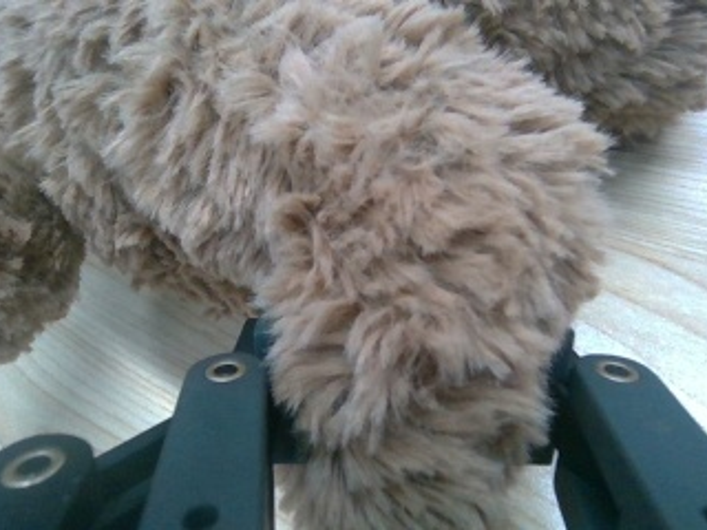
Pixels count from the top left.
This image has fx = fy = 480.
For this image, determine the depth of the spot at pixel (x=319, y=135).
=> 6.9cm
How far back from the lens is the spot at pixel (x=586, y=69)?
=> 10.8cm
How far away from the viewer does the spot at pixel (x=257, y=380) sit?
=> 7.0cm
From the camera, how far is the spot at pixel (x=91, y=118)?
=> 8.6cm
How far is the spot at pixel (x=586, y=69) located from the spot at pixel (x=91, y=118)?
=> 10.4cm
